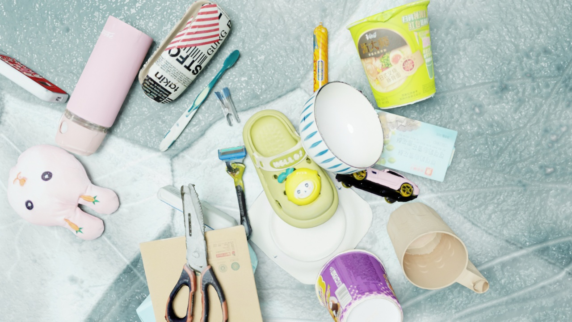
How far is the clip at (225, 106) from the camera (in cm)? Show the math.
Opposite edges: (223, 88), (238, 122)
Actual size parallel to the image plane ≈ 5.6 cm
Size in the image = sqrt((238 - 223)^2 + (122 - 88)^2) = 37 px
Focal length ≈ 410 px
Distance = focal length * actual size / size in the image = 410 * 5.6 / 37 = 62.1 cm
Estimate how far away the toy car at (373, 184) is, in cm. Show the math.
Opposite edges: (337, 174), (411, 200)
Actual size parallel to the image plane ≈ 11.3 cm
Size in the image = sqrt((411 - 337)^2 + (200 - 174)^2) = 78 px
Distance = focal length * actual size / size in the image = 410 * 11.3 / 78 = 59.4 cm
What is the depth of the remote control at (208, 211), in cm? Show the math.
Opposite edges: (160, 187), (232, 226)
Actual size parallel to the image plane ≈ 12.1 cm
Size in the image = sqrt((232 - 160)^2 + (226 - 187)^2) = 82 px
Distance = focal length * actual size / size in the image = 410 * 12.1 / 82 = 60.5 cm
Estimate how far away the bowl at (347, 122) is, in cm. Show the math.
Opposite edges: (340, 81), (340, 173)
Actual size parallel to the image plane ≈ 11.8 cm
Size in the image = 173 - 81 = 92 px
Distance = focal length * actual size / size in the image = 410 * 11.8 / 92 = 52.6 cm
